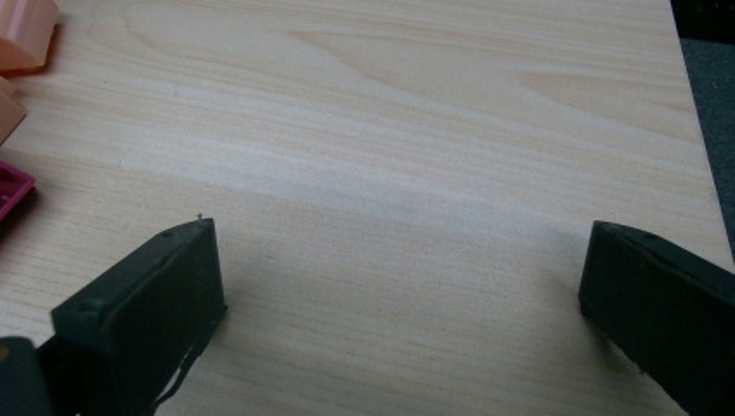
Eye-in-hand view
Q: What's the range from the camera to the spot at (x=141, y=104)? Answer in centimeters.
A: 13
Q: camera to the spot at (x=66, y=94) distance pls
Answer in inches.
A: 5
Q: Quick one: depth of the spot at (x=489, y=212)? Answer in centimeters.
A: 11
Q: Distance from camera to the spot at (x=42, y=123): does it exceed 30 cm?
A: no
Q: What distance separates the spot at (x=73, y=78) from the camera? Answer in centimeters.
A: 13
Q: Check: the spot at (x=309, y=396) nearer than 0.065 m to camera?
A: no
